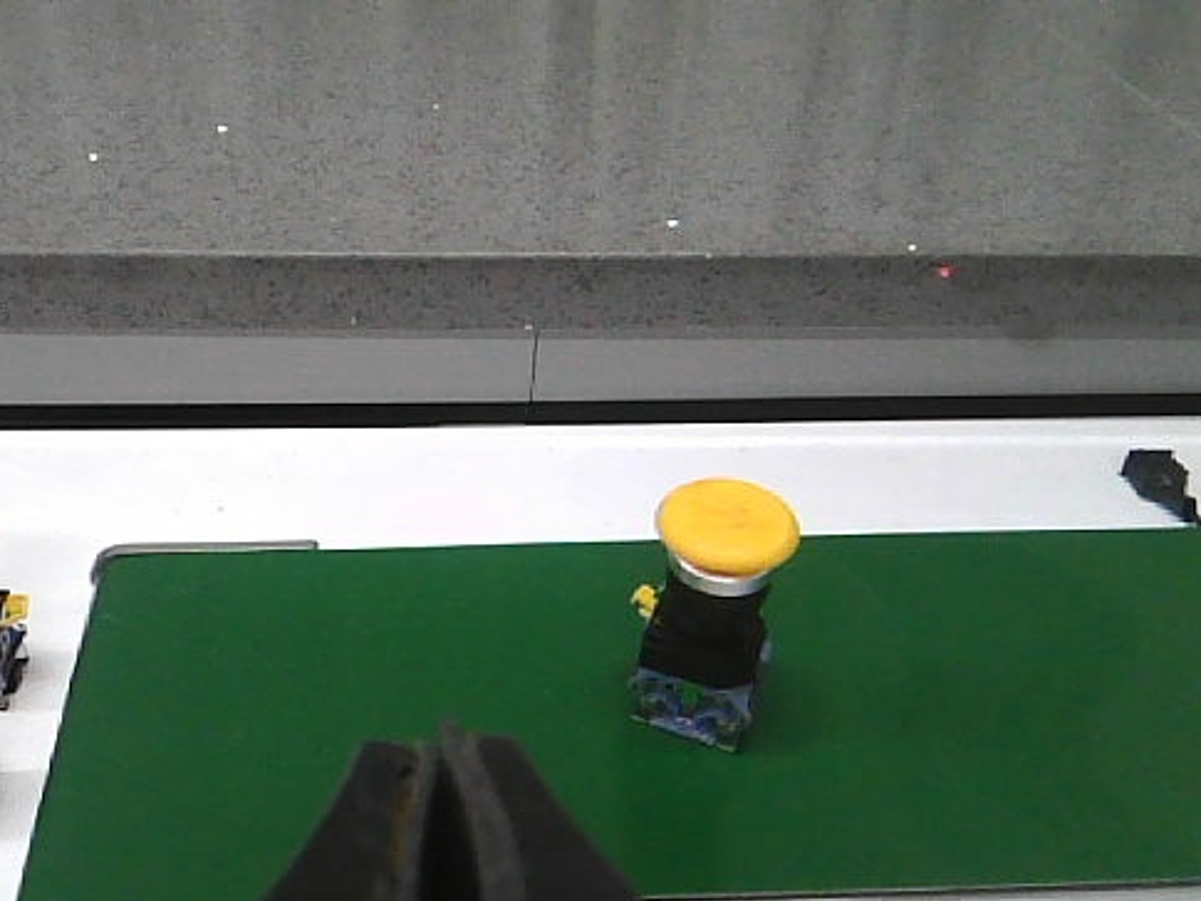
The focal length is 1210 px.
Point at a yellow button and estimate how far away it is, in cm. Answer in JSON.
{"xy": [726, 525], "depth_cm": 33.6}
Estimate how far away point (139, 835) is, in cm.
34.1
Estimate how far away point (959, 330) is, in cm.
59.1
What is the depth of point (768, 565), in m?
0.330
